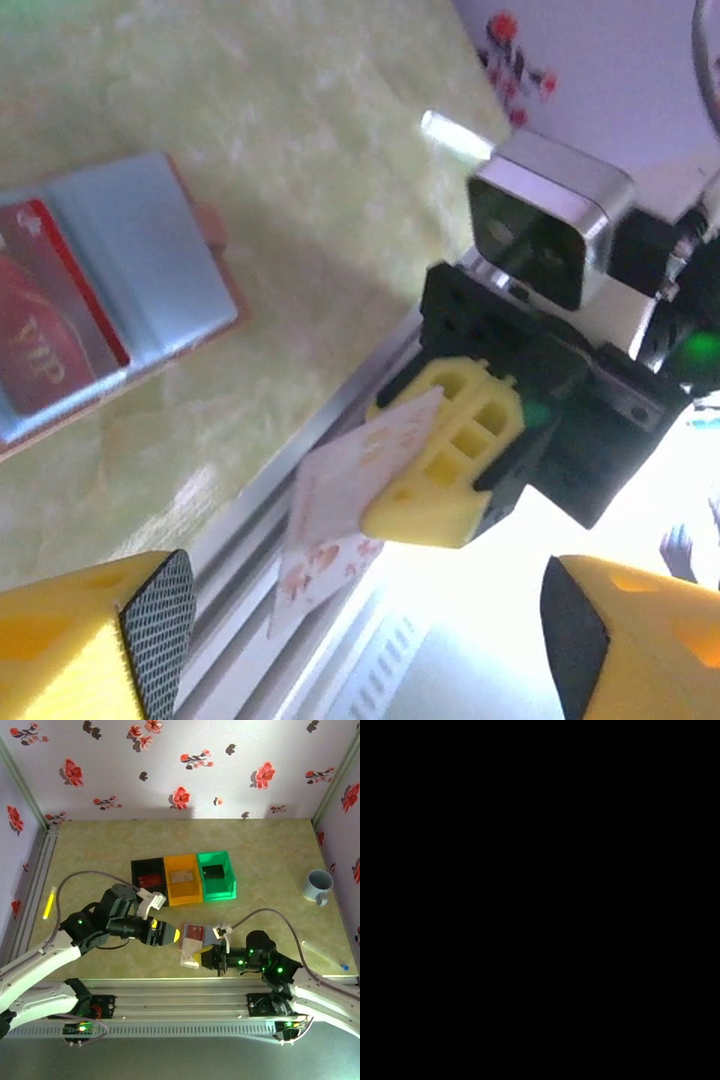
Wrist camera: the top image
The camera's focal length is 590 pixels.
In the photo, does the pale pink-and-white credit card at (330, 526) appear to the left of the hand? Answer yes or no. yes
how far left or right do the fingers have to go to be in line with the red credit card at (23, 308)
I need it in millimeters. Looks like 149 millimeters left.
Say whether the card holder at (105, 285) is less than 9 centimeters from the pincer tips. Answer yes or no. no
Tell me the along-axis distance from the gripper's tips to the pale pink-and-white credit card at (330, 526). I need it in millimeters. 57 millimeters ahead.
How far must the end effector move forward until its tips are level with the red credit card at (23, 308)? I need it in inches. Roughly 6.2 inches.
